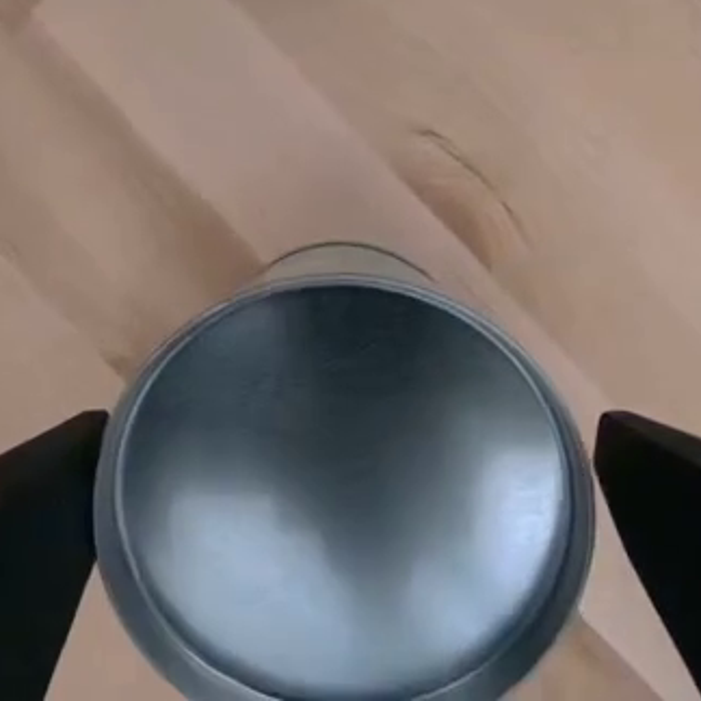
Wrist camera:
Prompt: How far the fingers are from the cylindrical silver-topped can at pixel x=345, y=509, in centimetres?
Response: 1.7 centimetres

